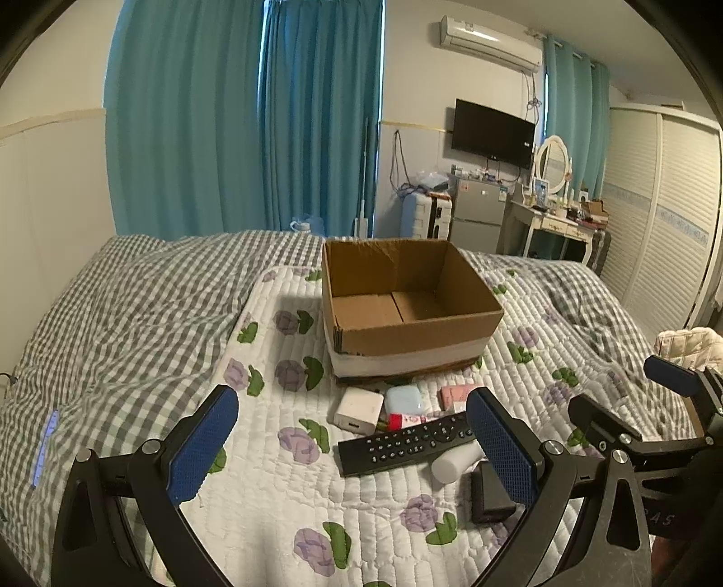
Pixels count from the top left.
How far is the spot at pixel <391, 319> to the spot at pixel <254, 322>?
(A) 21.8 centimetres
(B) 11.2 centimetres
(A) 21.8 centimetres
Which one is more in the foreground, the spot at pixel <257, 239> or the spot at pixel <206, 388>?
(A) the spot at pixel <206, 388>
(B) the spot at pixel <257, 239>
(A) the spot at pixel <206, 388>
Distance of the spot at pixel <208, 136> relative to the spot at pixel <206, 388>?
(A) 146.3 centimetres
(B) 77.3 centimetres
(A) 146.3 centimetres
For the spot at pixel <493, 506> and the spot at pixel <208, 136>, which is farther from the camera?
(A) the spot at pixel <493, 506>
(B) the spot at pixel <208, 136>
(B) the spot at pixel <208, 136>
Under 400 centimetres from the camera, the spot at pixel <333, 152>?
(A) No
(B) Yes
(B) Yes
